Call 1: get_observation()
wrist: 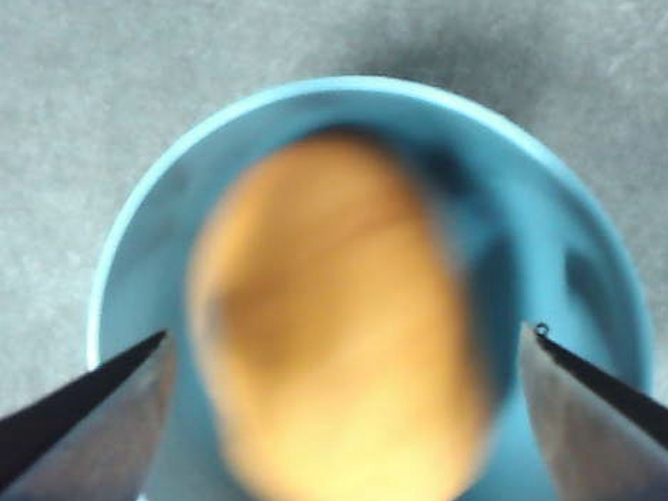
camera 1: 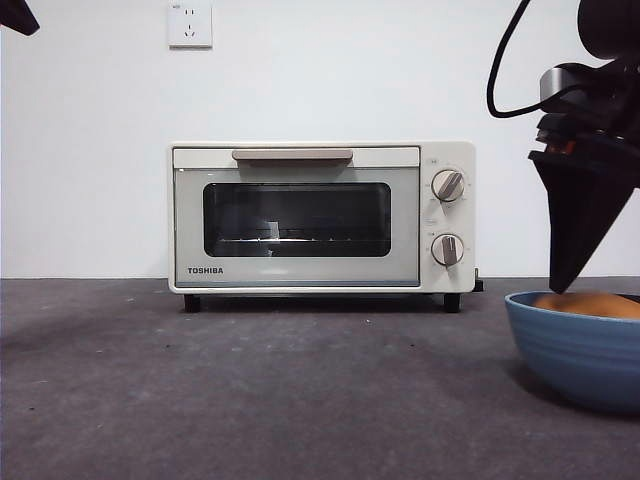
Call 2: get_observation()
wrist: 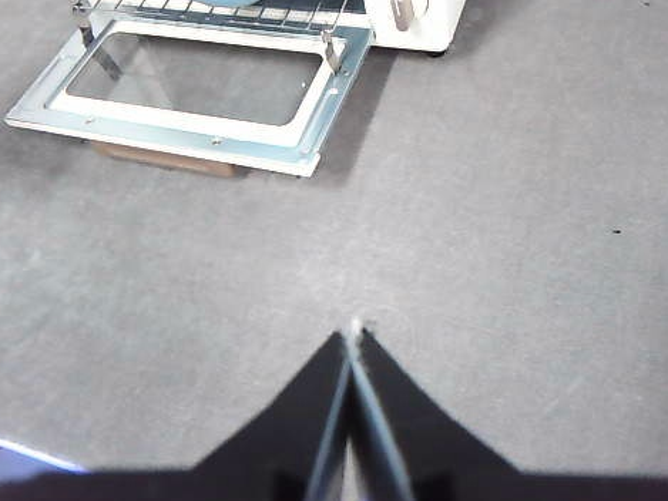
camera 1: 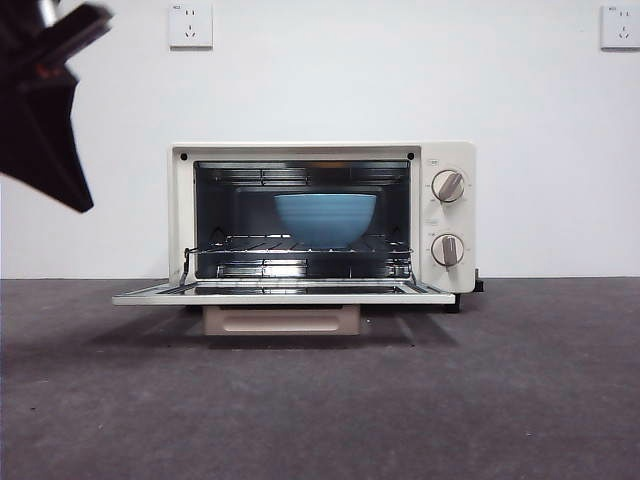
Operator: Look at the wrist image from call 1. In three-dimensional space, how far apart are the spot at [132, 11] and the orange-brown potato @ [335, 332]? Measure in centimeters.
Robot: 12.9 centimetres
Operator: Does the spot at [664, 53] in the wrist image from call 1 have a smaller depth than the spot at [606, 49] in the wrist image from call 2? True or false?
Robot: true
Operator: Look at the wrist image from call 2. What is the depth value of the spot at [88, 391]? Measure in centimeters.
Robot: 46.7 centimetres
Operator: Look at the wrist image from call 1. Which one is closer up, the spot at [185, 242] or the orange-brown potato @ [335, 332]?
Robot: the orange-brown potato @ [335, 332]
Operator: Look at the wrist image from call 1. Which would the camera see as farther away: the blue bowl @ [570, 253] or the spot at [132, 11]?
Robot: the spot at [132, 11]
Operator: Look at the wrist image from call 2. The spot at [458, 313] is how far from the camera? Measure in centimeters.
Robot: 44.4 centimetres
